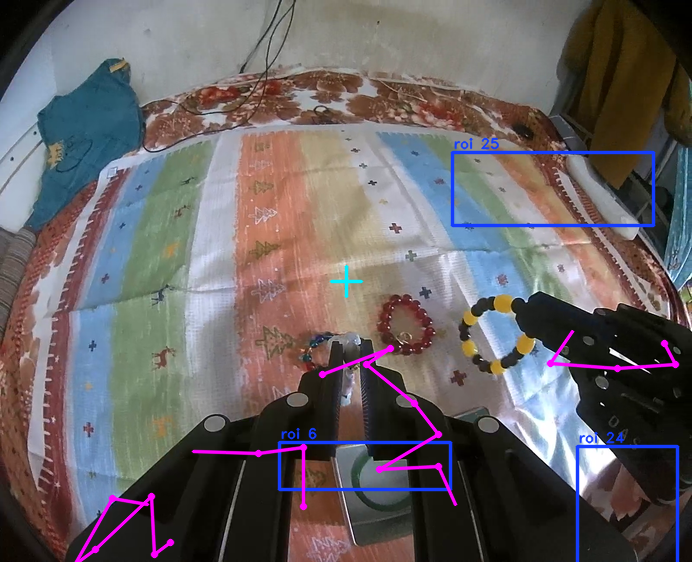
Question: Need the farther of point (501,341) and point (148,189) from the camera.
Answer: point (148,189)

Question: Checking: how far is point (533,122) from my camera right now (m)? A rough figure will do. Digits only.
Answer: 0.72

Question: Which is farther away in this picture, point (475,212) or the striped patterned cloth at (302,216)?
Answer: point (475,212)

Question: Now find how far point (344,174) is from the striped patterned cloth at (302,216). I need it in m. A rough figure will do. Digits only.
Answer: 0.13

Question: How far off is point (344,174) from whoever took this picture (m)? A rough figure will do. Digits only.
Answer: 0.45

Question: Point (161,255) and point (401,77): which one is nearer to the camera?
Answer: point (161,255)

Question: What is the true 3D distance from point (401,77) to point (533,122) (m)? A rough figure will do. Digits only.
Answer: 0.56

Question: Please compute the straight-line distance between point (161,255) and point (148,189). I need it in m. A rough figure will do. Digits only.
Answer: 0.20

